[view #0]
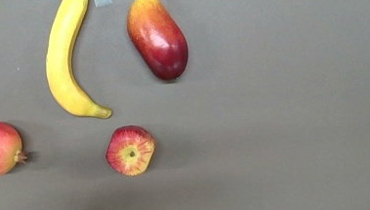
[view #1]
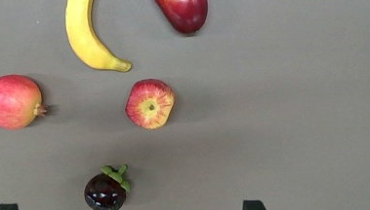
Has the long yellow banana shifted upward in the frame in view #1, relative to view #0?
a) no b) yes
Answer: b
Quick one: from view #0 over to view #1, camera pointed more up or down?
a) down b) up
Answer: a
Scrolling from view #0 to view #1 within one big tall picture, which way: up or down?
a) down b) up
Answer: a
